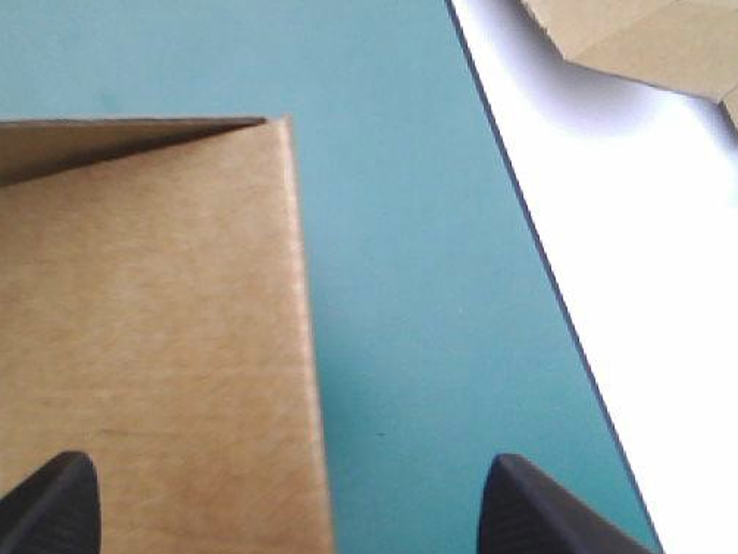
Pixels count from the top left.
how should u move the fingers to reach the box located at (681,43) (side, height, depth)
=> Right by 17.0 cm; up by 7.1 cm; forward by 23.3 cm
